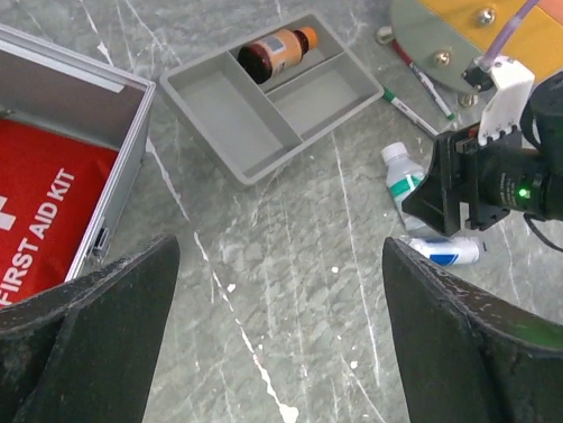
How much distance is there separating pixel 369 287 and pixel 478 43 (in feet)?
1.084

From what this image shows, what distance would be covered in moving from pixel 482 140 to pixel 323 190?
0.584 feet

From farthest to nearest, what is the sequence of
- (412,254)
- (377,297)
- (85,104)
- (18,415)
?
(377,297)
(85,104)
(412,254)
(18,415)

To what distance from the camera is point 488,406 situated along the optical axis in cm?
6.8

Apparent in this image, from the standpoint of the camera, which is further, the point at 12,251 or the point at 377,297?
the point at 377,297

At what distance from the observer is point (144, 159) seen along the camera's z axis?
1.428 ft

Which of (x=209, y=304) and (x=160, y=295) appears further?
(x=209, y=304)

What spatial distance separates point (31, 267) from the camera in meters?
0.335

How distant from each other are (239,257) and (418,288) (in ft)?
1.100

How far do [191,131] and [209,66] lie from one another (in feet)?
0.272

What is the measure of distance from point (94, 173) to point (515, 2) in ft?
1.564

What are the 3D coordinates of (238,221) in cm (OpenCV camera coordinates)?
(-4.3, 1.0, 44.5)

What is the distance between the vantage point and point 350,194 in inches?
19.81

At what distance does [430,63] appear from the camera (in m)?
0.581

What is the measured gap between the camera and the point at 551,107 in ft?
0.940

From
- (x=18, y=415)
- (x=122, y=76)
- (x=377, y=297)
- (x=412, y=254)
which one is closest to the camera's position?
(x=18, y=415)

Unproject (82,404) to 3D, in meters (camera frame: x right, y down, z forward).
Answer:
(-0.040, 0.039, 0.090)

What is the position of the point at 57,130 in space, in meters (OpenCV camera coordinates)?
(-0.206, -0.075, 0.408)

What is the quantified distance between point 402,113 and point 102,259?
40.9cm

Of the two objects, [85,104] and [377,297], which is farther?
[377,297]

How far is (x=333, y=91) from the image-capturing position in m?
0.548

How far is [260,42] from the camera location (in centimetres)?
48.4

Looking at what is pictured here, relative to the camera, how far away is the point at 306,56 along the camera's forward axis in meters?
0.553
